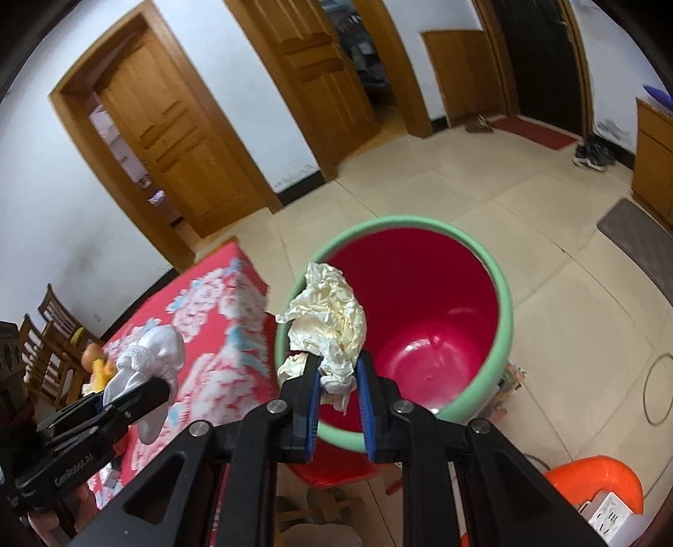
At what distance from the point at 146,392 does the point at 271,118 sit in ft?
5.578

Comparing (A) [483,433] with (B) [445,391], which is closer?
(A) [483,433]

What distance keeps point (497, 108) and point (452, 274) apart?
2495 mm

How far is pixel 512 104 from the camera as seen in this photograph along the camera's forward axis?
147.1 cm

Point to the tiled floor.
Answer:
(568, 295)

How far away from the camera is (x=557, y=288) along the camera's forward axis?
631 mm

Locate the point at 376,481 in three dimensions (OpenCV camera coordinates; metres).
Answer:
(0.102, 0.494, 0.537)

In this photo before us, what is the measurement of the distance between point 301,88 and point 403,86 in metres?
0.766

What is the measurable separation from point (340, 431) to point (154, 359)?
0.145m

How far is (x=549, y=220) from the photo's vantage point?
797mm

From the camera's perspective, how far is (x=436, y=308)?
387 millimetres

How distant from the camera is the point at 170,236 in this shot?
170.5 centimetres

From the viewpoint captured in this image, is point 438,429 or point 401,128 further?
point 401,128

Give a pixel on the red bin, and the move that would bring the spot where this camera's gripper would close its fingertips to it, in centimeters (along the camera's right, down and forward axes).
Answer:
(421, 320), offset (14.3, 1.1, 29.6)

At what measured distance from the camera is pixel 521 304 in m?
0.671

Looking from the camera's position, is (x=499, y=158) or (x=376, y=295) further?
(x=499, y=158)

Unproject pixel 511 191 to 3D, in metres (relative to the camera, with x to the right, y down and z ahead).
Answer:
(0.860, -0.499, 0.993)

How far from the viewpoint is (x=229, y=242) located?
1.411 feet

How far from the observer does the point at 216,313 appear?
1.007 feet
